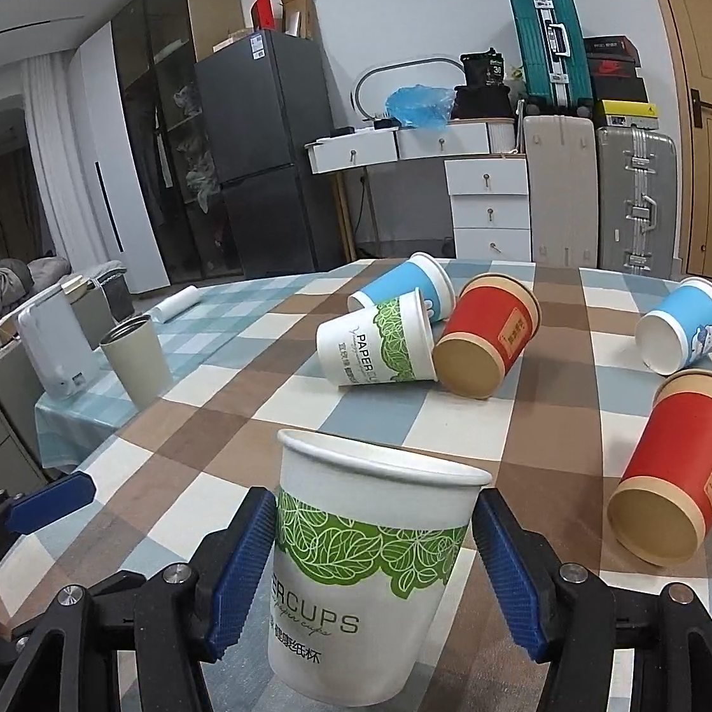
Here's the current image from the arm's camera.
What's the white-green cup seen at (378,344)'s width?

About 58 millimeters

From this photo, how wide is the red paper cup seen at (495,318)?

About 58 millimeters

